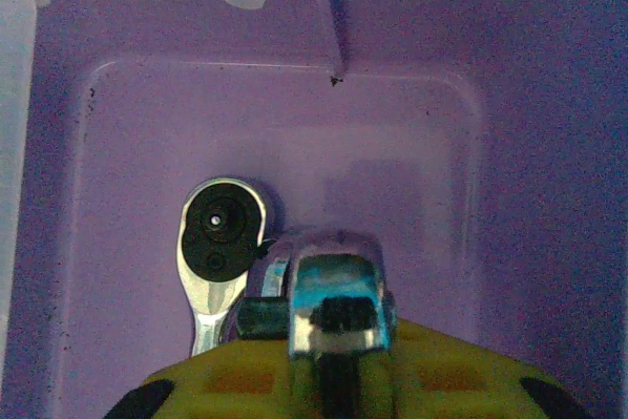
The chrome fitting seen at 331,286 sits 4 cm from the gripper's fingertips.
